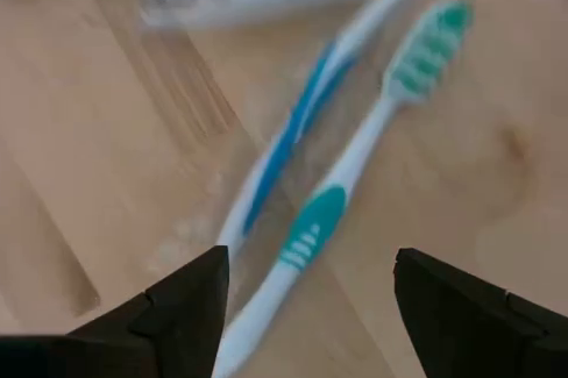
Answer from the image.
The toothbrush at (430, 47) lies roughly 8 cm from the fingertips.
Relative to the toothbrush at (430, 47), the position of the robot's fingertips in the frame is lower.
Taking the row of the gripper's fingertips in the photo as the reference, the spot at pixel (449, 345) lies below it.
